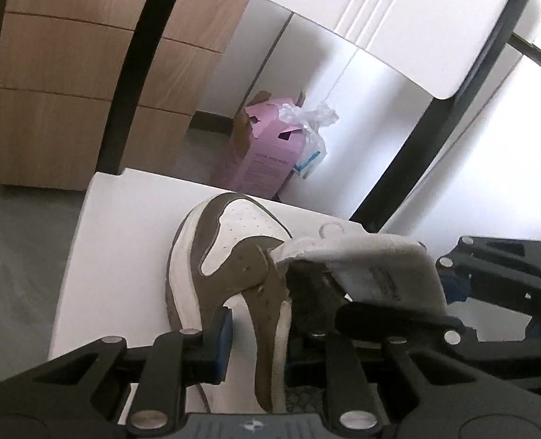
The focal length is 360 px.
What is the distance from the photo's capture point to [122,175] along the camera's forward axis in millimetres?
297

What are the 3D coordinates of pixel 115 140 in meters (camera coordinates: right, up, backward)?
(-0.131, 0.068, -0.279)

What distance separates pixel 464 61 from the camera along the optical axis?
12.55 inches

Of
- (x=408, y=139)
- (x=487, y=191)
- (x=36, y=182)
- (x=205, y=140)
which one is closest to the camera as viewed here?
(x=408, y=139)

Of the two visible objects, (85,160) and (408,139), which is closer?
(408,139)

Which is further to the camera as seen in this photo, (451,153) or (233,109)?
(233,109)

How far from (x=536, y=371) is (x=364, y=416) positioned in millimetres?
96

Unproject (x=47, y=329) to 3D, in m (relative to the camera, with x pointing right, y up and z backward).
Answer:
(-0.391, -0.192, -0.516)

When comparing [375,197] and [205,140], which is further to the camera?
[205,140]

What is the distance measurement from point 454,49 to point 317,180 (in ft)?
1.851

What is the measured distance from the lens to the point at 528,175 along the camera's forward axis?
0.442 m

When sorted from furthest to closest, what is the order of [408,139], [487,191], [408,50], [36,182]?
[36,182] → [487,191] → [408,139] → [408,50]

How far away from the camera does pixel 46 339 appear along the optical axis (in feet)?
1.652

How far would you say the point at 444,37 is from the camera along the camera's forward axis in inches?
11.67

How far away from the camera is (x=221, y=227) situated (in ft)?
0.702

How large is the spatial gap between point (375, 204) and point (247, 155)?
1.561 feet

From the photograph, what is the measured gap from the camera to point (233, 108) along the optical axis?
1209 mm

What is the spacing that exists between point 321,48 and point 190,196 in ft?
2.455

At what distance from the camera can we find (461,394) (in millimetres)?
60

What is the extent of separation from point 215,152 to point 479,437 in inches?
45.24

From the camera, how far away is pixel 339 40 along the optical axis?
820 millimetres

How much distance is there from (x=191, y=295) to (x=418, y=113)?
60.3 centimetres

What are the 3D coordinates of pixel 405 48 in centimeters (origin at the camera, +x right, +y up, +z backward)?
(13.2, 16.5, -29.8)
